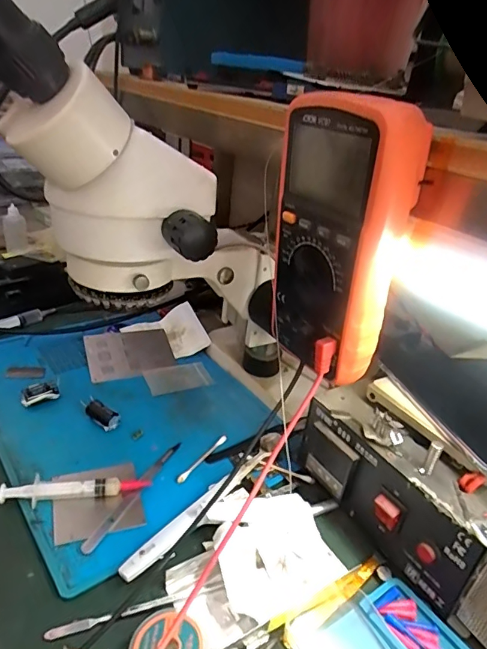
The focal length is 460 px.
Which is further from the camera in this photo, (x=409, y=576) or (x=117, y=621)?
(x=409, y=576)

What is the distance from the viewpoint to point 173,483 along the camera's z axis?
1.307ft

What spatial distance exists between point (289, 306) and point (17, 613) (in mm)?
273

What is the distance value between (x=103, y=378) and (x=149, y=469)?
151 mm

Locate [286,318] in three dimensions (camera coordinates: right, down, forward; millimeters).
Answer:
(33, -4, 352)

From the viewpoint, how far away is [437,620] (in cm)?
31.5

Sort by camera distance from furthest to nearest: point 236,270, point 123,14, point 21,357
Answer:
1. point 123,14
2. point 21,357
3. point 236,270

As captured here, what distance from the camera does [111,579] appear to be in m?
0.32

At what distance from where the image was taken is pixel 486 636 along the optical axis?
301 millimetres

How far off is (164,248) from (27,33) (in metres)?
0.15

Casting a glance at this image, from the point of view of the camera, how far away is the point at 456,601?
31.3 centimetres

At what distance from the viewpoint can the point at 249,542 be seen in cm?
34.5

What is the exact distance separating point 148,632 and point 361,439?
19.3cm

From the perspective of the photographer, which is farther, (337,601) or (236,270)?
(236,270)

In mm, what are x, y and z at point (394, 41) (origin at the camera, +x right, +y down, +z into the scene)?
(171, -321, 522)

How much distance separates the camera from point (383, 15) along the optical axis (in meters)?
0.51

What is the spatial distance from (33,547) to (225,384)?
25.6 centimetres

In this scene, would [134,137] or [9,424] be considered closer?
[134,137]

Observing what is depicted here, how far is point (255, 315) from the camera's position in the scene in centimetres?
46.2

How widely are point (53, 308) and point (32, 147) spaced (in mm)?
387

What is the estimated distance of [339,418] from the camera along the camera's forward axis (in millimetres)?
368

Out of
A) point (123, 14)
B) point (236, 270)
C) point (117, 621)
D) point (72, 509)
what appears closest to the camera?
point (117, 621)

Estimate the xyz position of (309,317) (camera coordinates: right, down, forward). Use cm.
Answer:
(4.6, -0.5, 32.2)
